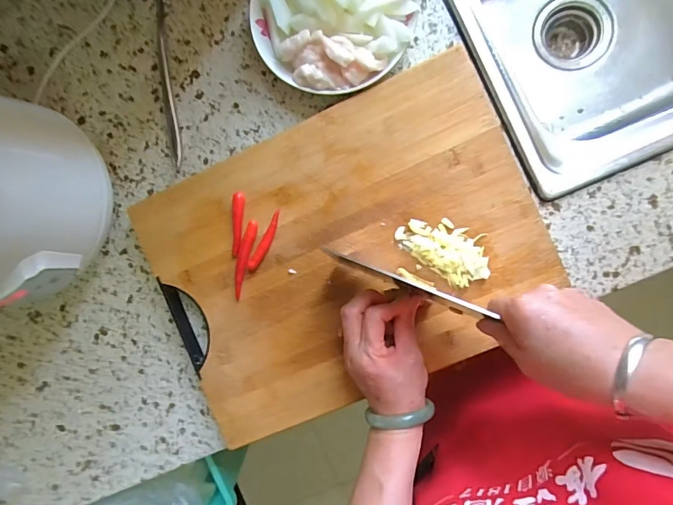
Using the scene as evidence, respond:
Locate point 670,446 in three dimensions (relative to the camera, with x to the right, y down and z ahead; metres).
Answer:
(0.219, 0.127, 0.276)

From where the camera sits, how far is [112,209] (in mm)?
486

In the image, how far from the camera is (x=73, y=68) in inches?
19.59

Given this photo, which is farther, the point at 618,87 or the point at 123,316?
the point at 618,87

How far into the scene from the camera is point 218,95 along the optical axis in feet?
1.567

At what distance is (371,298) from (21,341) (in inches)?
17.52

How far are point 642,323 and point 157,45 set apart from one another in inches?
53.98

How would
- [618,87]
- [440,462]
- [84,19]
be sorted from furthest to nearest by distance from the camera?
[618,87], [84,19], [440,462]

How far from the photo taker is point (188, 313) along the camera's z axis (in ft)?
1.603

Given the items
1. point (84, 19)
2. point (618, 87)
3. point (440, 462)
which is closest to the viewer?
point (440, 462)

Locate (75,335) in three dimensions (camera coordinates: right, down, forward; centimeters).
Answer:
(-31.8, 10.1, 51.4)

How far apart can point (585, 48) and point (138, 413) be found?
0.811 m

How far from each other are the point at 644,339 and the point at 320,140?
0.324m

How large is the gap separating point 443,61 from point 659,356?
1.032ft

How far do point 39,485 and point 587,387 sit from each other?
0.623 m

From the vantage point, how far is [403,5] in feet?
1.367

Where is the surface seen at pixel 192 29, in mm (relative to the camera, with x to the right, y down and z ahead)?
(-164, -253, 479)

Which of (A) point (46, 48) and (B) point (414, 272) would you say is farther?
(A) point (46, 48)

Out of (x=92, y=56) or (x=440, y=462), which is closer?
(x=440, y=462)

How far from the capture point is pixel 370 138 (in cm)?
43.0

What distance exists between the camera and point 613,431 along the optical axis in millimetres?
302

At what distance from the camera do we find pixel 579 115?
620mm

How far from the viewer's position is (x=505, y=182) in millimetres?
418
